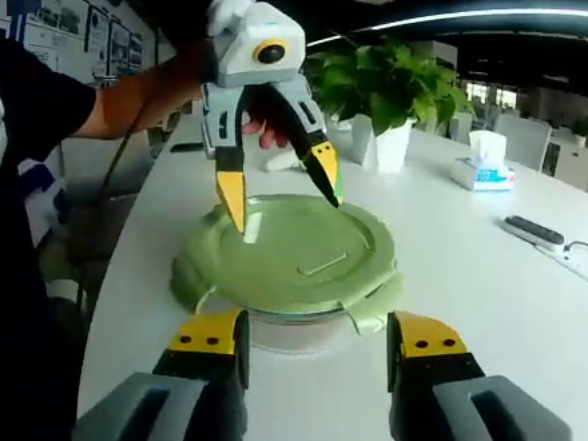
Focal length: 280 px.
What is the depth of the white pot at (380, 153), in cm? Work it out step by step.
Real span ≈ 13.8 cm
Opposite edges: (352, 142), (407, 146)
Span in pixels = √((407 - 352)² + (146 - 142)²) = 55 px
Depth = focal length × real span / span in pixels = 280 × 13.8 / 55 = 70.3 cm
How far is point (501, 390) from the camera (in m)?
0.045
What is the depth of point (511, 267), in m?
0.302
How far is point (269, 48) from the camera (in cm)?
20.0
